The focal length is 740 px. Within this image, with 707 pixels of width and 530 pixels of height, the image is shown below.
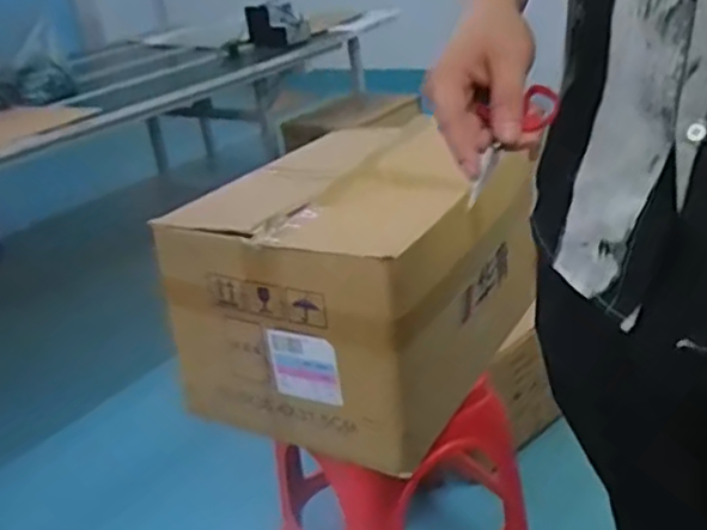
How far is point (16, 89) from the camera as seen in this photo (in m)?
1.833

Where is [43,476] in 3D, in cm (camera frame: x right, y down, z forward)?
(-67.6, 46.2, 161.2)

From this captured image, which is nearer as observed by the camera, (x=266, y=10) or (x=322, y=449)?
(x=322, y=449)

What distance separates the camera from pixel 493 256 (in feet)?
3.527

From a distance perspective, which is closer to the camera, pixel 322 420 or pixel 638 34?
pixel 638 34

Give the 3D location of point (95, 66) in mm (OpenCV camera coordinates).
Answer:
(-706, -543, 2007)

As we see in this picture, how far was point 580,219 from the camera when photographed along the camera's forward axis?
2.007ft

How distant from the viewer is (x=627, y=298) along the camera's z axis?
0.569 metres

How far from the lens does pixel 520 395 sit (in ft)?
4.823

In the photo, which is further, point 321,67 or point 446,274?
point 321,67

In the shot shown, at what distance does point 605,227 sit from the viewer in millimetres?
584

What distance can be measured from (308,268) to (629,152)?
0.432 metres

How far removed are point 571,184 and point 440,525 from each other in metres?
0.978

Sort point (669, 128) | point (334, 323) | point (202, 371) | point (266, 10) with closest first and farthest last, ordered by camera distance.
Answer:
1. point (669, 128)
2. point (334, 323)
3. point (202, 371)
4. point (266, 10)

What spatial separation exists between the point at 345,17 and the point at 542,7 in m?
1.882

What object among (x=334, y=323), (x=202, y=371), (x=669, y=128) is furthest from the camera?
(x=202, y=371)

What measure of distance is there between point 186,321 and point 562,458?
0.811 meters

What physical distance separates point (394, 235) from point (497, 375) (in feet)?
1.706

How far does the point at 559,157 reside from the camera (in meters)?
0.629

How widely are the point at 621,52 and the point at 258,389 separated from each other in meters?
0.683

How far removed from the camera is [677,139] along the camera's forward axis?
1.655ft

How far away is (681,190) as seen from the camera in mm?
512

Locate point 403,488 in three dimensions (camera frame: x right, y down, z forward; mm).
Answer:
(70, 314, 1049)
